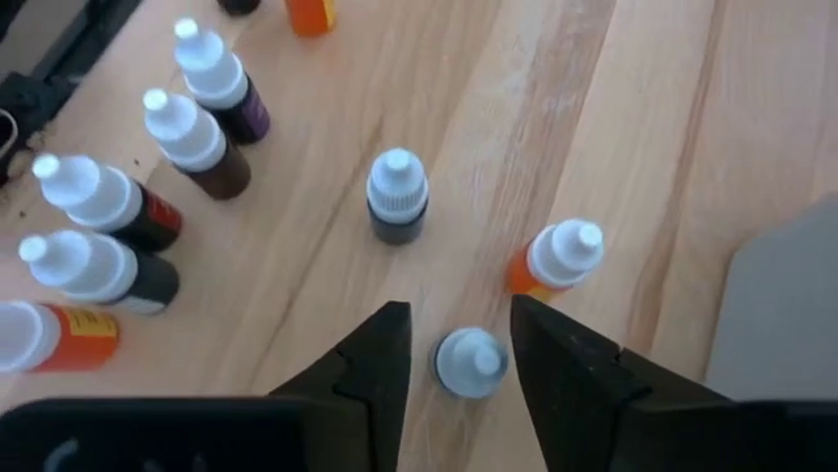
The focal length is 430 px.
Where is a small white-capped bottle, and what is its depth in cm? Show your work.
Location: (102, 198)
Edge pixels: (33, 168), (179, 231)
Size in pixels = √((179 − 33)² + (231 − 168)²) = 159 px
Actual size ≈ 4.5 cm
Depth = focal length × actual size / size in pixels = 430 × 4.5 / 159 = 12.2 cm
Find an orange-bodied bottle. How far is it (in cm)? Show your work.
Location: (559, 256)
Edge pixels: (536, 237), (576, 284)
Size in pixels = √((576 − 536)² + (284 − 237)²) = 62 px
Actual size ≈ 1.7 cm
Depth = focal length × actual size / size in pixels = 430 × 1.7 / 62 = 11.8 cm
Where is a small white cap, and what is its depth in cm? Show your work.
Location: (397, 181)
Edge pixels: (367, 186), (427, 186)
Size in pixels = 427 − 367 = 60 px
Actual size ≈ 1.7 cm
Depth = focal length × actual size / size in pixels = 430 × 1.7 / 60 = 12.2 cm
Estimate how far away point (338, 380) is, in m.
0.064
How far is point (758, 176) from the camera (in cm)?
16.7
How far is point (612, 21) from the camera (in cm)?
18.4
